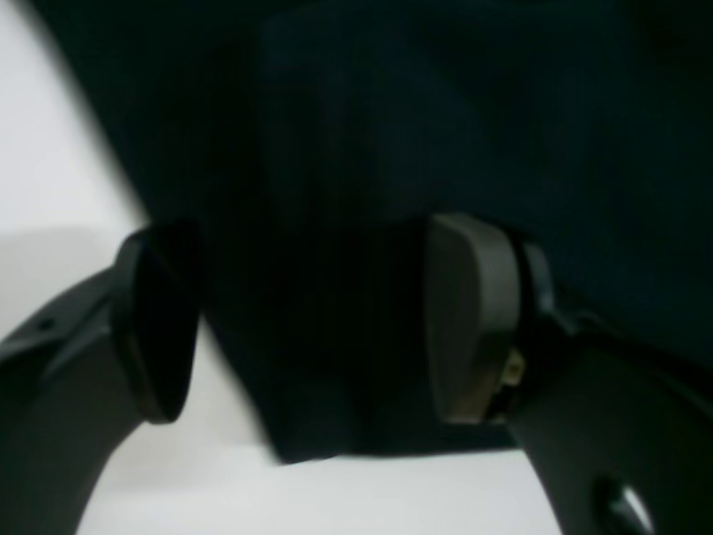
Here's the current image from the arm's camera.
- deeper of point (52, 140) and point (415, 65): point (52, 140)
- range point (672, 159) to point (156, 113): 6 inches
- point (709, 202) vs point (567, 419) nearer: point (567, 419)
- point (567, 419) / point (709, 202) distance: 4 inches
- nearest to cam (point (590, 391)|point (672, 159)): point (590, 391)
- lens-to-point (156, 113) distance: 5 inches
